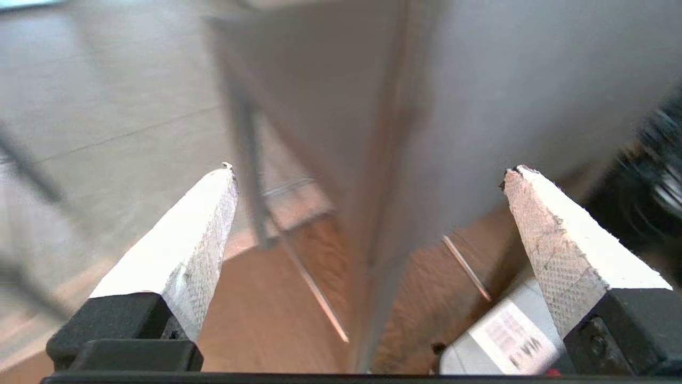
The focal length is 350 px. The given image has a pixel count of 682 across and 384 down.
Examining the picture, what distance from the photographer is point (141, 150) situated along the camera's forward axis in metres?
1.10

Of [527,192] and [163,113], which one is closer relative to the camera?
[527,192]

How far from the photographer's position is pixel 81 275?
800mm

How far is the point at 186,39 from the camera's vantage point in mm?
1620

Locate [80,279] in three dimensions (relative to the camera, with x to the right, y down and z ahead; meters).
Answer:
(-0.611, 0.192, 0.792)

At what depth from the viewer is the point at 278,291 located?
32.19 inches

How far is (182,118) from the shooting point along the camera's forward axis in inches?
48.31

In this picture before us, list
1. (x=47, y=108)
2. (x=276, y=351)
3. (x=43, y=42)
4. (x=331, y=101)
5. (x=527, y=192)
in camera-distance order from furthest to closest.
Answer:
(x=43, y=42) → (x=47, y=108) → (x=276, y=351) → (x=331, y=101) → (x=527, y=192)

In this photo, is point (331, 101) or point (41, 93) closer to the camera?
point (331, 101)

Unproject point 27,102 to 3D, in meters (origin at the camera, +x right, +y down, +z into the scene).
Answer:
(-1.131, -0.339, 1.217)

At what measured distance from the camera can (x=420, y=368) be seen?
740 millimetres

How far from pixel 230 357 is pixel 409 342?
0.39m

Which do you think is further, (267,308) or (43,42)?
(43,42)

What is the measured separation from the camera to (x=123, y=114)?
1214 mm

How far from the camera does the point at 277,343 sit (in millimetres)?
738

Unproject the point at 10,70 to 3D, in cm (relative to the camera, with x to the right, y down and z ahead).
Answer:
(-131.2, -50.3, 134.4)

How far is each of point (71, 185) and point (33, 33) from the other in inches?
43.16

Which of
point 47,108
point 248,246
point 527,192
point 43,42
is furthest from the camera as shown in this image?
point 43,42

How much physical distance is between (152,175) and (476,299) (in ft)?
3.18

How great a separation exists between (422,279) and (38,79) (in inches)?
62.86

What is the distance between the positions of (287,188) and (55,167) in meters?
0.70

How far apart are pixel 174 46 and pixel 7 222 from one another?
1033 millimetres

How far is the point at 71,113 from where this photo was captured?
119.6cm
